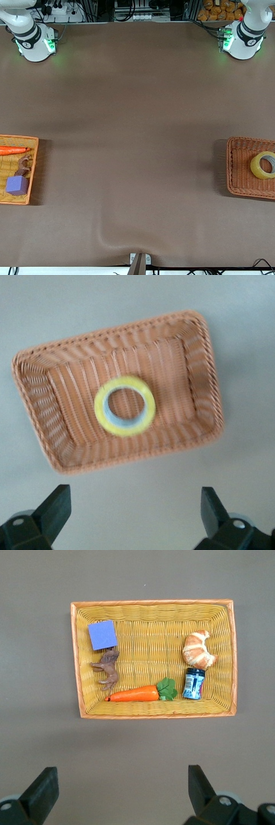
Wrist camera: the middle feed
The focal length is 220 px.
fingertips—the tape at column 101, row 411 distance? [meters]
The fingertips are 0.270 m from the tape at column 101, row 411.
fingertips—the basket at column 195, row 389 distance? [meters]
The fingertips are 0.322 m from the basket at column 195, row 389.
